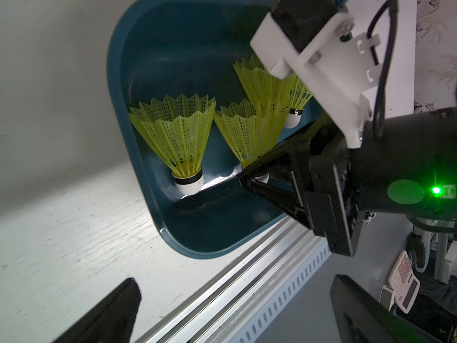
Prompt: aim check on the shuttlecock near (246, 135), tolerance 2 centimeters
Options: Yes | No
Response: No

Prompt: How far ahead of your fingertips is the shuttlecock near (246, 135), counting only the way the gripper faces?
Options: 10.2 centimeters | 14.6 centimeters | 7.1 centimeters | 4.9 centimeters
Response: 10.2 centimeters

